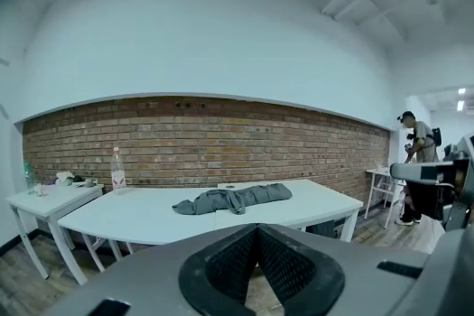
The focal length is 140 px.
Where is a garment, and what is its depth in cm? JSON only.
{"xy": [213, 199], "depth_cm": 59.8}
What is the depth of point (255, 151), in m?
1.148
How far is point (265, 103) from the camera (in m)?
1.133
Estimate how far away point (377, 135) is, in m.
1.728
